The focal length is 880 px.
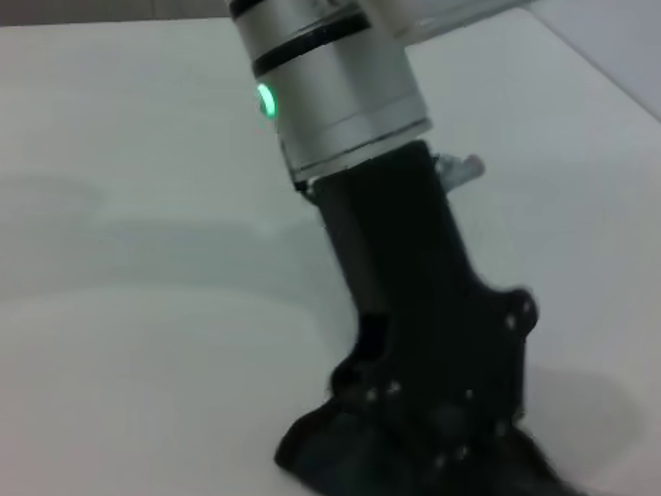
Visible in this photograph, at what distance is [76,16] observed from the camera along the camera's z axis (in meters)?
1.786

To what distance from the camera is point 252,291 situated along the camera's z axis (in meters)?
0.477

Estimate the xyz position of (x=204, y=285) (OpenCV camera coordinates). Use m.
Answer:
(-0.069, 0.021, 0.478)

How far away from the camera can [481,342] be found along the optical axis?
330mm

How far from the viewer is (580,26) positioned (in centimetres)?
74.7

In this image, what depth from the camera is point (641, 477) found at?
1.307 feet

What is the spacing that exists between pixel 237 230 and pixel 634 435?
0.242 meters

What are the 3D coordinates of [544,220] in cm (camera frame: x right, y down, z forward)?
(13.3, -1.7, 55.3)

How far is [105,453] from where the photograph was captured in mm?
384

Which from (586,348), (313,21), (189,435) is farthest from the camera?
(586,348)

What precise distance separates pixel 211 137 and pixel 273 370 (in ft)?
0.740

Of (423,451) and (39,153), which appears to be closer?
(423,451)

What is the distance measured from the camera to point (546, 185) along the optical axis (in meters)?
0.586

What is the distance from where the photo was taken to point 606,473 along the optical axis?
1.307 ft

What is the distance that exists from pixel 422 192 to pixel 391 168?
0.015 metres

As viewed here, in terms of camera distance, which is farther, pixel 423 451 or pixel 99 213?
pixel 99 213

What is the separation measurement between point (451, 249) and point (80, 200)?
286mm

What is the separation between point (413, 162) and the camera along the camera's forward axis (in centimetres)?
32.1

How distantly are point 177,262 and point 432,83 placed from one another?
0.959 ft

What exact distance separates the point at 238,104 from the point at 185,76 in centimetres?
6.0

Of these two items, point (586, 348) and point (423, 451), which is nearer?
point (423, 451)

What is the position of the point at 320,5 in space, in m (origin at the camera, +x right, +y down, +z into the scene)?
(-0.004, -0.084, 0.304)

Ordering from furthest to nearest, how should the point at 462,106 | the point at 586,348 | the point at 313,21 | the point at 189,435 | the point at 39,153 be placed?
1. the point at 462,106
2. the point at 39,153
3. the point at 586,348
4. the point at 189,435
5. the point at 313,21
